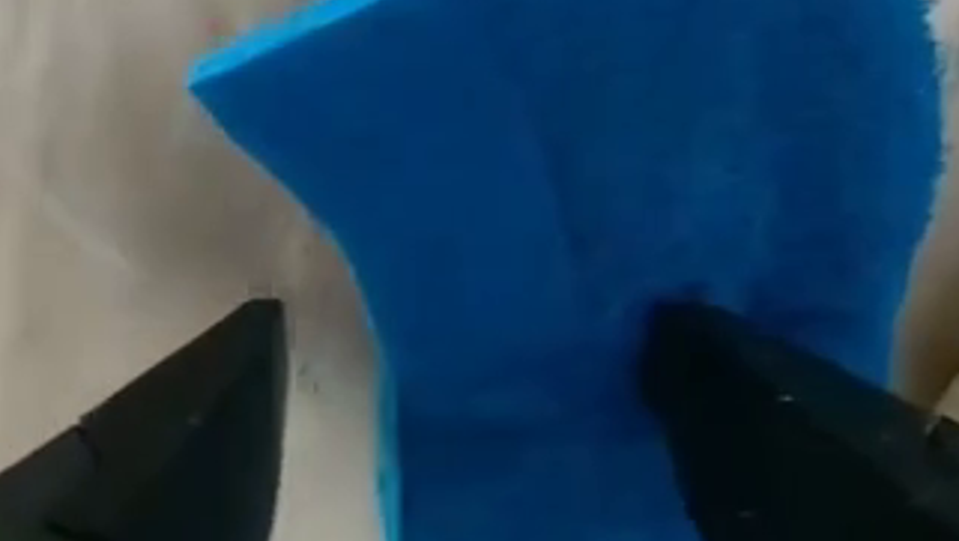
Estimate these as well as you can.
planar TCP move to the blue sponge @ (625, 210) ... Right by 0.7 inches / up by 0.6 inches.
